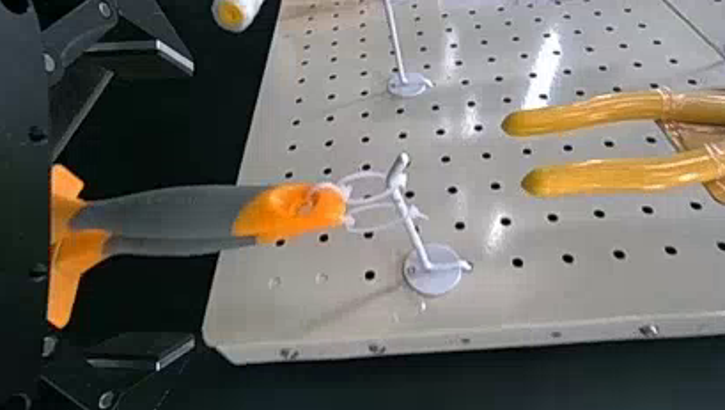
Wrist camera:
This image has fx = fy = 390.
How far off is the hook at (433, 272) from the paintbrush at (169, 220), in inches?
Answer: Somewhere around 5.5 inches.
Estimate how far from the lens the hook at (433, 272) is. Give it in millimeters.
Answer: 222 millimeters, roughly.
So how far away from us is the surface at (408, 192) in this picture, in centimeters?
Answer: Estimated at 26.5 centimeters.
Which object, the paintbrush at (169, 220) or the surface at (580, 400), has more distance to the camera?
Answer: I think the surface at (580, 400).
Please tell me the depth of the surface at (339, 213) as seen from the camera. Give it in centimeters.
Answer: The camera is 15.0 centimeters from the surface at (339, 213).
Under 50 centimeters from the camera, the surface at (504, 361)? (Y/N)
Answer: Y
